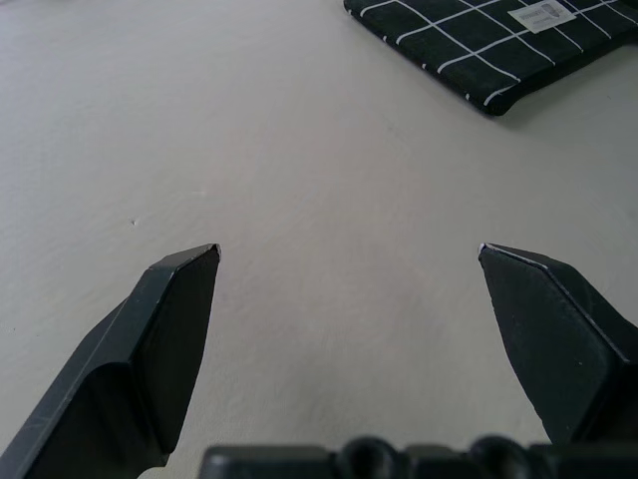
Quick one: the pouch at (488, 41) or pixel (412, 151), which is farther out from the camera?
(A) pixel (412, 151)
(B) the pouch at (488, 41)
(B)

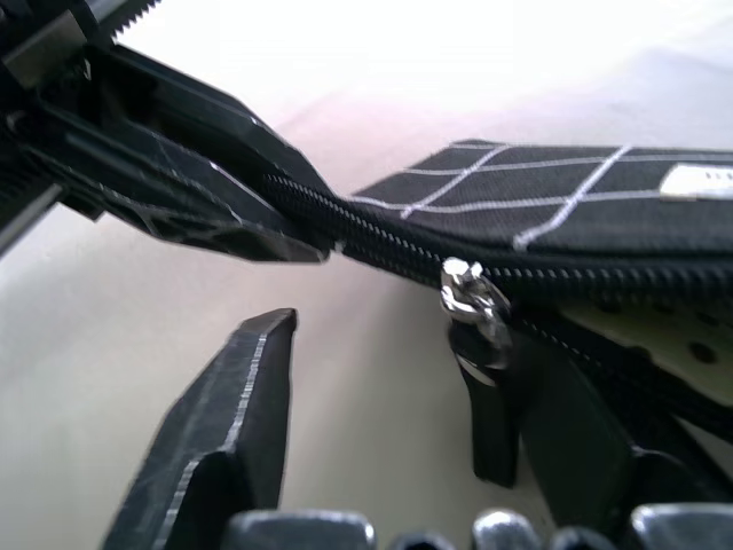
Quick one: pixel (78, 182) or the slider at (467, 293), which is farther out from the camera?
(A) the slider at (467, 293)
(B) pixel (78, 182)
(B)

